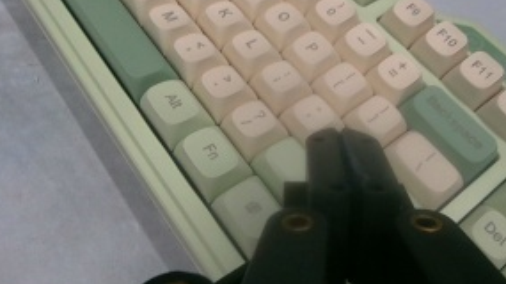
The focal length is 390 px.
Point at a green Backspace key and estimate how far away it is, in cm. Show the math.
Location: (448, 126)
Endpoints: (415, 94), (485, 167)
Size in the image = √((485 − 415)² + (167 − 94)²) = 101 px
True size ≈ 3.6 cm
Distance from the camera = focal length × true size ÷ size in the image = 390 × 3.6 ÷ 101 = 13.9 cm
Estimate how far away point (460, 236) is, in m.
0.07
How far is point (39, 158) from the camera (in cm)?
14.4
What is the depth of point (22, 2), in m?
0.18
